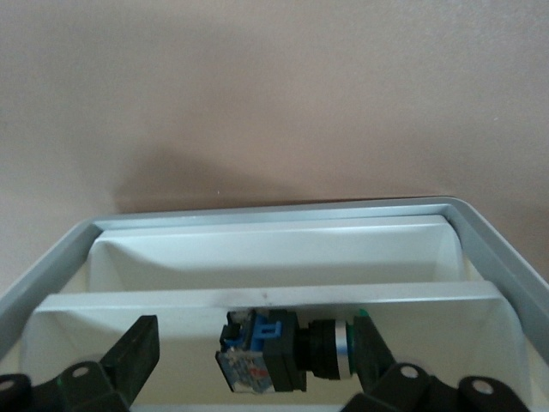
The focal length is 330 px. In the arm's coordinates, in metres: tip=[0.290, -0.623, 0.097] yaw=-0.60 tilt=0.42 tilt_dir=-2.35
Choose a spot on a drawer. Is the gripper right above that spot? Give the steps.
Drawer: pixel (274, 257)
Where the gripper would land: (256, 335)
Offset right in the image ≈ 0.002 m
Offset up in the image ≈ -0.016 m (measured parallel to the ground, though from here the point appears above the landing spot)
Image right, in the arm's axes = (cos(yaw), sin(yaw)) = (cos(-0.60), sin(-0.60)) = (0.825, -0.565)
Image up, in the arm's axes = (-sin(yaw), cos(yaw)) = (0.565, 0.825)
Move = offset right × image right + offset up × image up = 0.002 × (0.825, -0.565) + (-0.016) × (0.565, 0.825) = (-0.007, -0.014) m
New position = tip + move = (0.290, -0.623) + (-0.007, -0.014) = (0.283, -0.637) m
Distance to move = √((-0.007)² + (-0.014)²) = 0.016 m
Lined up (within 0.02 m)? 0.016 < 0.02, so yes
